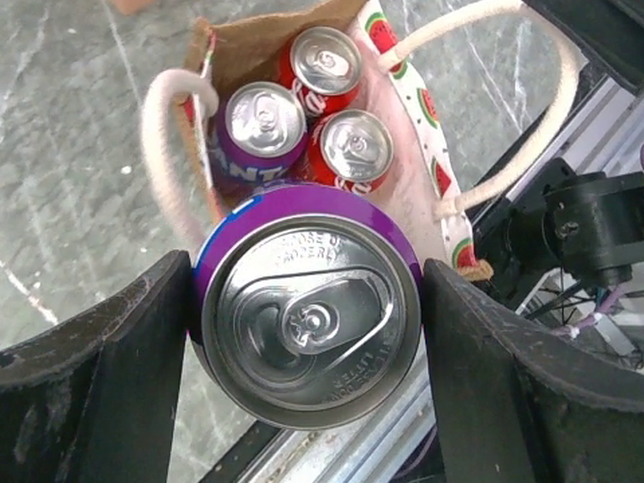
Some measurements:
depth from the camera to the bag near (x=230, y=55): 36 centimeters
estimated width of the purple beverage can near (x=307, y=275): 5 centimeters
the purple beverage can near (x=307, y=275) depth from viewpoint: 13 centimeters
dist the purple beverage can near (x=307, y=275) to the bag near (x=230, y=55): 27 centimeters
